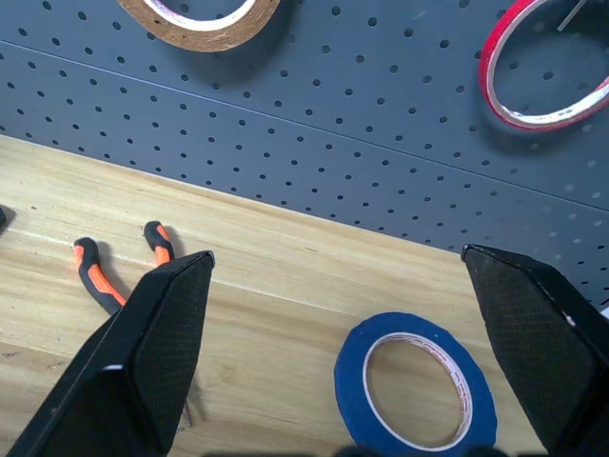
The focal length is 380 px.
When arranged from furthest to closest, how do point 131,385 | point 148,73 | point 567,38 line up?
point 148,73 > point 567,38 > point 131,385

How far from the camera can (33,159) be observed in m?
0.327

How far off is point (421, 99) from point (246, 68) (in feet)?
0.413

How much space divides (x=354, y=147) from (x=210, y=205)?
0.447 ft

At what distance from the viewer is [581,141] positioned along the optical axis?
26.9 centimetres

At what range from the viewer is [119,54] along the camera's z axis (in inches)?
10.71

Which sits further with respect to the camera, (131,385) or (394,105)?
(394,105)

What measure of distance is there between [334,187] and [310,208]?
34mm

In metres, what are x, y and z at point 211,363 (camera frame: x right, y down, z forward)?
(-0.057, 0.087, 0.243)

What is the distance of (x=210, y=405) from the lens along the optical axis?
226 millimetres

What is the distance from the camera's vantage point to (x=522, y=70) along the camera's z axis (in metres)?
0.239

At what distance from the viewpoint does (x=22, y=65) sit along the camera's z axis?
0.946 ft

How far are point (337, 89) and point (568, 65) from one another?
14.6 cm

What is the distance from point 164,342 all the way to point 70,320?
21.3 cm

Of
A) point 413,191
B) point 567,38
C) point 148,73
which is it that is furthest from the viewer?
point 413,191

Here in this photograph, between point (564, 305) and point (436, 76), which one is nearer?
point (564, 305)

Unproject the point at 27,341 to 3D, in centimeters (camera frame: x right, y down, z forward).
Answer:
(-16.7, 6.9, 22.7)

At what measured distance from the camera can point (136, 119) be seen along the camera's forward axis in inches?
12.20

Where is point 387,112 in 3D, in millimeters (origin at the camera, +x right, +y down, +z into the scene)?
(65, -85, 277)

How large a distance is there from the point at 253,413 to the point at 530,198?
275mm

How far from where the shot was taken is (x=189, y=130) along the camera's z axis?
1.021 ft

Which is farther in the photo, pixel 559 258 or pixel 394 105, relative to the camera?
pixel 559 258

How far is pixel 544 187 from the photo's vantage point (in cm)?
30.3
